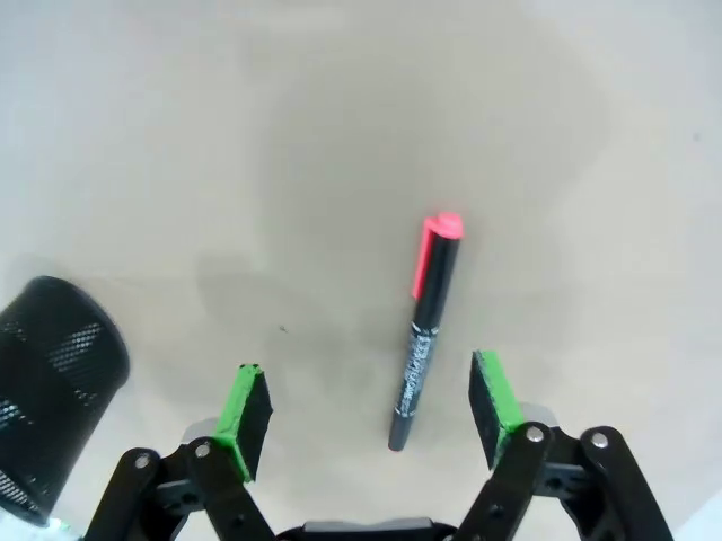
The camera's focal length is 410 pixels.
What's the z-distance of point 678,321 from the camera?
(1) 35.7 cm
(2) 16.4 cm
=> (2)
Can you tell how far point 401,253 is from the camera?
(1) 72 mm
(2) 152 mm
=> (2)
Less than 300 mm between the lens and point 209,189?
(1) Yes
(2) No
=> (1)
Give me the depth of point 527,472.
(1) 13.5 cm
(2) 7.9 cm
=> (2)
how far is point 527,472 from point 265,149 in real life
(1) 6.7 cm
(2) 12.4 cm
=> (2)
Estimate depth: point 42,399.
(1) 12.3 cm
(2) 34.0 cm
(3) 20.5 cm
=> (1)
